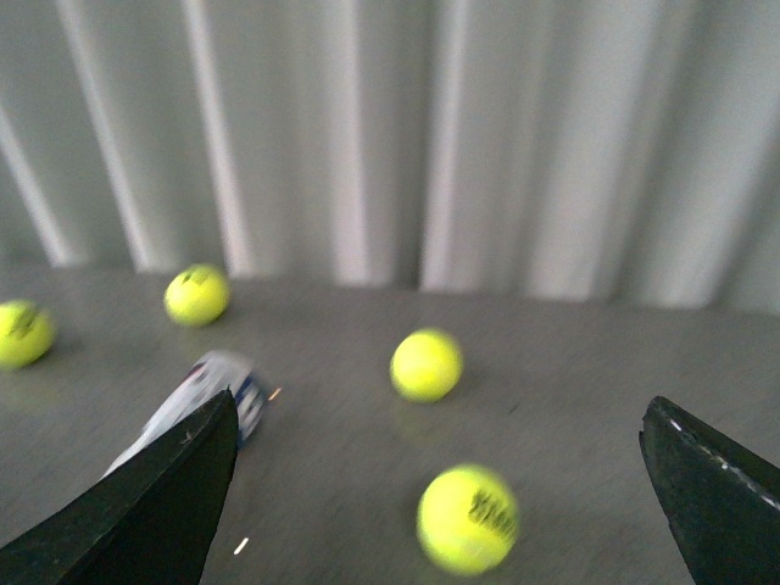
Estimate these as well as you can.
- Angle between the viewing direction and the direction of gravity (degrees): 60°
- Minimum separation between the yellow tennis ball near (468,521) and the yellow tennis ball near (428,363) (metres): 0.13 metres
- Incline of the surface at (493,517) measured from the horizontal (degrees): 45°
